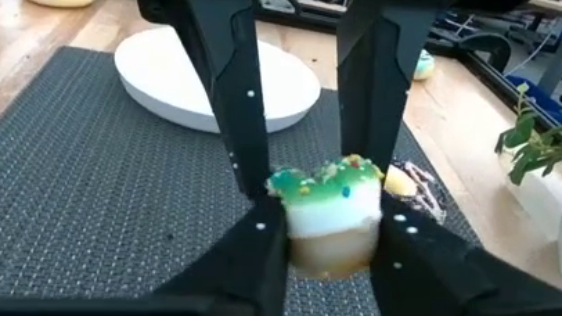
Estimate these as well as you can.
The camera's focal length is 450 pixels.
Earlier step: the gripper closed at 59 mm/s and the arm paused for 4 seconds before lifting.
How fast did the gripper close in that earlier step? The gripper closed at 59 mm/s.
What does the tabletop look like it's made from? It seems to be made of light-colored wood.
Depth estimate for the spot at x=518, y=276, please. In mm, please. Tell me briefly. Around 66 millimeters.
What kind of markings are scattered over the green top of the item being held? Small colorful sprinkle-like dots
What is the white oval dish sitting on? Mat
